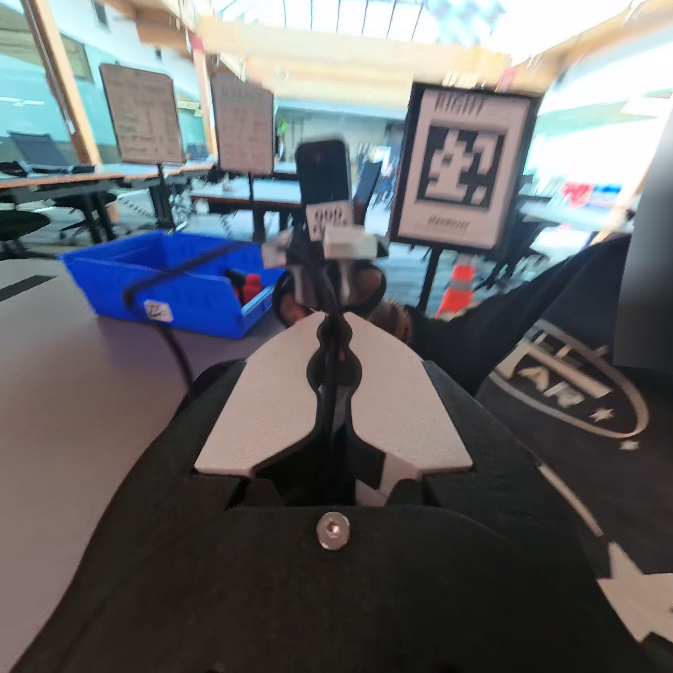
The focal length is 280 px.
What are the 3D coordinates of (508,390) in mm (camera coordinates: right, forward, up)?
(156, 256, -49)

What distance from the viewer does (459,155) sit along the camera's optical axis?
55.7cm

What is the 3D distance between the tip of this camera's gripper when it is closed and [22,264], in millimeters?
897

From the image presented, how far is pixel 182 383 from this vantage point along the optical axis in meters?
0.351

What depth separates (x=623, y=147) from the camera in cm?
389.0

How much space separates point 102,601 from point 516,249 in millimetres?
2831

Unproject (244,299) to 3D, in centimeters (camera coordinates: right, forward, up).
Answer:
(-17.0, 52.0, 6.9)

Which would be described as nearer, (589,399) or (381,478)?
(381,478)

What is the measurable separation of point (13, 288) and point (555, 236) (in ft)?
12.941

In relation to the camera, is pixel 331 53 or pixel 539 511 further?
pixel 331 53

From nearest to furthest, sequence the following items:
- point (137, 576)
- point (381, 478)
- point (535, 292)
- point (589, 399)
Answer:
point (137, 576)
point (381, 478)
point (589, 399)
point (535, 292)

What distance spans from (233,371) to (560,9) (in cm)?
686.4

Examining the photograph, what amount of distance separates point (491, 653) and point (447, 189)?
661 millimetres

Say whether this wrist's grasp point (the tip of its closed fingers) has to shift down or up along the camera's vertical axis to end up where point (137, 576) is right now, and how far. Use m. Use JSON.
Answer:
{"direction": "down", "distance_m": 0.047}

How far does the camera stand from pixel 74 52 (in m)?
4.197

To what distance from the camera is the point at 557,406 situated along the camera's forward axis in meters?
0.219

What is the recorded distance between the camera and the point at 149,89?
45.20 inches

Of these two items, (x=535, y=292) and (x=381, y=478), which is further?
(x=535, y=292)

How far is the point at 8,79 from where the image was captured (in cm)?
373.1

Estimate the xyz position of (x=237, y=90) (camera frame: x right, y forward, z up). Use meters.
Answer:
(-0.408, 1.165, 1.014)

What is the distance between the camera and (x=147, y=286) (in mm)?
413

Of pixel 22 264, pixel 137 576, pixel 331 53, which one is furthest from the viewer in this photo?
pixel 331 53

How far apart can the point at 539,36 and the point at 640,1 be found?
1187 millimetres

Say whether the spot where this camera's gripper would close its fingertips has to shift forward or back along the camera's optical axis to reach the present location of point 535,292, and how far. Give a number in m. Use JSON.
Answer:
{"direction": "forward", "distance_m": 0.163}

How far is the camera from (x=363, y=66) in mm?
4963

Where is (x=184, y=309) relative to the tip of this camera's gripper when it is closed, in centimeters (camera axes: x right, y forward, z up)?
(-22.8, 28.2, 3.1)

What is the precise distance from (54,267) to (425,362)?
0.895 metres
